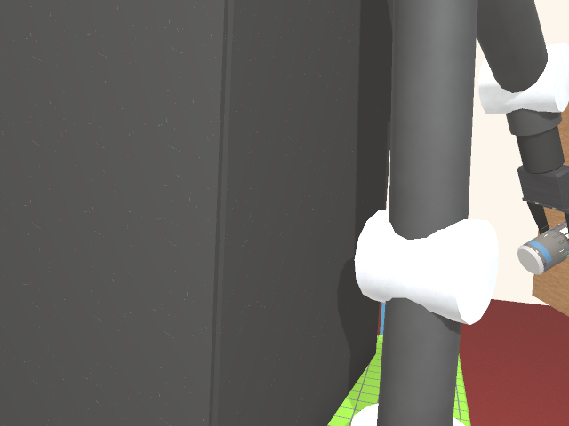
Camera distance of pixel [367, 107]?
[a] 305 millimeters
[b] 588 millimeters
b
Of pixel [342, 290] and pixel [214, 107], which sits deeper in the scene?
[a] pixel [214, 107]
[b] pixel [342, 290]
b
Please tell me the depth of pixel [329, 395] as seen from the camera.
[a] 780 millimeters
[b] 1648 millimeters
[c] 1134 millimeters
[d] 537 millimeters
d
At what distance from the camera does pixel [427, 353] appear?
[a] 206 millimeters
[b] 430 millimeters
b
